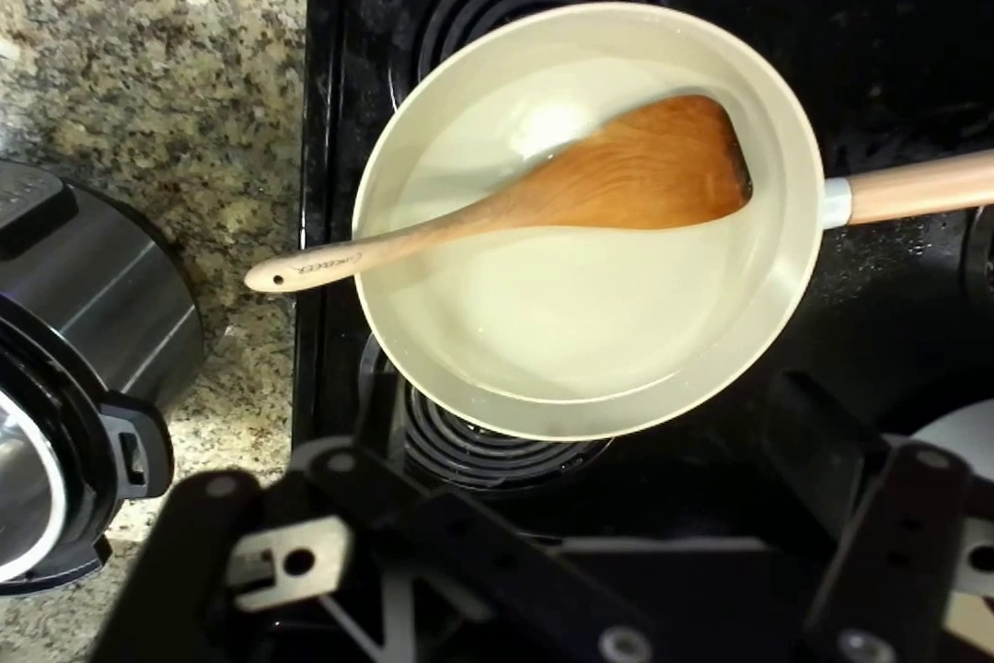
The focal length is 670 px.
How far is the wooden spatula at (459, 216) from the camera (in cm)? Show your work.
Physical size ~ 30.5 cm
Edges: (251, 269), (738, 147)
Apparent size = sqrt((738 - 251)**2 + (269 - 147)**2) = 502 px
Distance = focal length * physical size / apparent size = 670 * 30.5 / 502 = 40.7 cm
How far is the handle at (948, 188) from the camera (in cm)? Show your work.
Physical size ~ 3.1 cm
Edges: (943, 159), (952, 209)
Apparent size = sqrt((952 - 943)**2 + (209 - 159)**2) = 51 px
Distance = focal length * physical size / apparent size = 670 * 3.1 / 51 = 40.7 cm
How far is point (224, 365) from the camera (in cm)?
59.5
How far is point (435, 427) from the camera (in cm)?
55.1
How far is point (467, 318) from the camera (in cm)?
49.1
